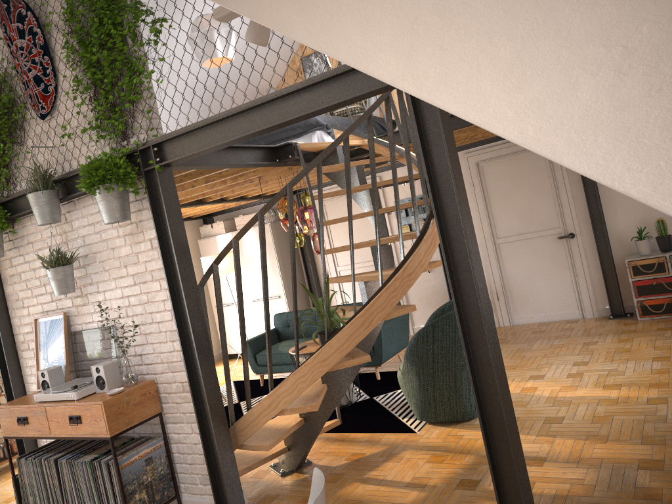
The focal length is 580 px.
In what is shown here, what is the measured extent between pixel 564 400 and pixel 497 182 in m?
3.44

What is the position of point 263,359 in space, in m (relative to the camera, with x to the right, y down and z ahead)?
(-0.88, 1.61, 7.07)

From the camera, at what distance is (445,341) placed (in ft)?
14.5

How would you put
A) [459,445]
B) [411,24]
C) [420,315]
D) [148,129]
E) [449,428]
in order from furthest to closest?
[420,315] > [449,428] > [459,445] > [148,129] > [411,24]

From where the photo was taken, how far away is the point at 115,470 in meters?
3.69

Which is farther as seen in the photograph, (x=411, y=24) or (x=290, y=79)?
(x=290, y=79)

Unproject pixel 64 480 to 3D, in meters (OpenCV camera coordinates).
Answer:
(-1.87, 1.75, 4.02)

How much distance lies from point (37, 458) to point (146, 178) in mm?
2220

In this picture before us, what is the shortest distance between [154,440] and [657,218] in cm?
554

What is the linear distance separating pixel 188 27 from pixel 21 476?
493 centimetres

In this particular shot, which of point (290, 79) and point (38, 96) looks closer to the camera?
point (38, 96)

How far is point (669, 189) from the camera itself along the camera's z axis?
74 centimetres

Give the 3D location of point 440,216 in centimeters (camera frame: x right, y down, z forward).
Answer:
(51, -5, 283)

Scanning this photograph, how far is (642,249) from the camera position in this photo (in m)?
6.37

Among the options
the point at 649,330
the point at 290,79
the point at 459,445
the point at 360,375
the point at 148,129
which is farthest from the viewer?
the point at 290,79

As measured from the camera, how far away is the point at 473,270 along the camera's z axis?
2725 millimetres

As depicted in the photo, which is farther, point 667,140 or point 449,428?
point 449,428

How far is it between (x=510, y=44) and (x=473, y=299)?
2110 mm

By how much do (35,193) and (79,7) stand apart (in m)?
1.33

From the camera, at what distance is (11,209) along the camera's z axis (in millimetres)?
4681

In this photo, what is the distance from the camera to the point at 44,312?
15.3 feet

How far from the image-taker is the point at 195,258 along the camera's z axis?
31.5 feet

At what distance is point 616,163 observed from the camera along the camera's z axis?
2.52 feet
